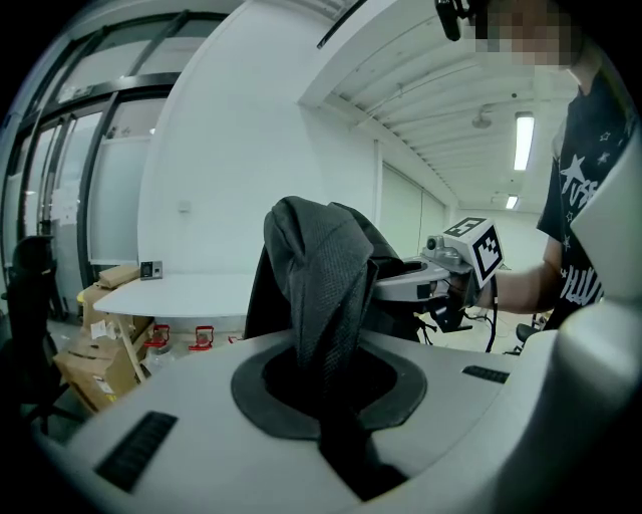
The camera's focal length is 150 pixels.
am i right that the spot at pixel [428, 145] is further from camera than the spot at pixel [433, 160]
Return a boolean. false
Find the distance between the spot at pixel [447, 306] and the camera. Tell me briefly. About 0.6 feet from the camera.
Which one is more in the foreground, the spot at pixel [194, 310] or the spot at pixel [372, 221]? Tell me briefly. Pretty sure it's the spot at pixel [194, 310].
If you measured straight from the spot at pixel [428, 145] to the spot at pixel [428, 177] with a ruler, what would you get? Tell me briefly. Roughly 2.9 feet.
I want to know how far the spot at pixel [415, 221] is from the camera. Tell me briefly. That's 9.1 feet.
